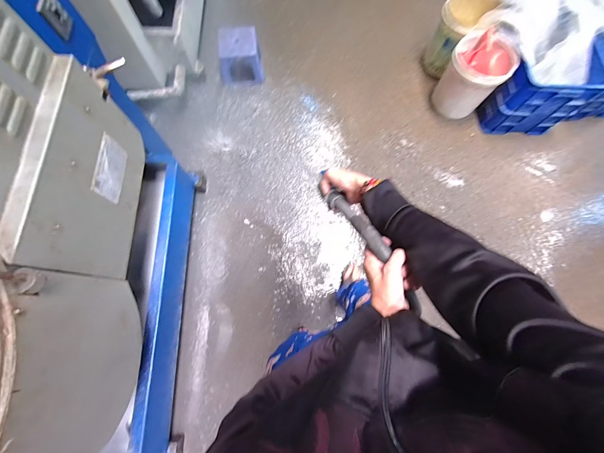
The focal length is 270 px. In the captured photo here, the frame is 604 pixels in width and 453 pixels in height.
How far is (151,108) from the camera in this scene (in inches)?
63.55

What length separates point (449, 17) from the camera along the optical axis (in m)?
1.457

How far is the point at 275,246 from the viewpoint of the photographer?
4.673 feet

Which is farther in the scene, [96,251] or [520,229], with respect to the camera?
[520,229]

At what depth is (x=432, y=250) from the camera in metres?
0.340

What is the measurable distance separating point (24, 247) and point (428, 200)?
162.6cm

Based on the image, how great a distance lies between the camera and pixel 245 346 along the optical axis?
127.3 cm

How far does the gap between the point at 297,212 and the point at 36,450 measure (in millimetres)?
1199

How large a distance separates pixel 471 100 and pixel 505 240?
786mm

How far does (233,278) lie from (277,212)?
1.395 ft

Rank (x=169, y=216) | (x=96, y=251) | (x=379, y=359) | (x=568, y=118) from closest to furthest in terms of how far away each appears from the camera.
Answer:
(x=379, y=359)
(x=96, y=251)
(x=169, y=216)
(x=568, y=118)

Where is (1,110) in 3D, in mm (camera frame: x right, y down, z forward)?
(-638, -246, 568)

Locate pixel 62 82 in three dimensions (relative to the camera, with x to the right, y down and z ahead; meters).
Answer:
(-0.612, -0.367, 0.683)

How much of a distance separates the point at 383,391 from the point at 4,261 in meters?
0.750

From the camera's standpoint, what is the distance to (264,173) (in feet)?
5.064

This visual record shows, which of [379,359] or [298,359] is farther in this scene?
[298,359]

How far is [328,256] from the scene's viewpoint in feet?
4.633

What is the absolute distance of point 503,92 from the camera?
4.744ft

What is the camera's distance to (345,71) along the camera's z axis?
186.4 cm

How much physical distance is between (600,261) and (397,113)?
1.372 meters

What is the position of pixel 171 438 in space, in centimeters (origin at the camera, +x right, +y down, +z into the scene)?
(-53.7, 87.0, 110.0)

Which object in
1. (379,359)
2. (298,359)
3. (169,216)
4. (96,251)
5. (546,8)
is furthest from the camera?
(546,8)

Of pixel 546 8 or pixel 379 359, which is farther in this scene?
pixel 546 8
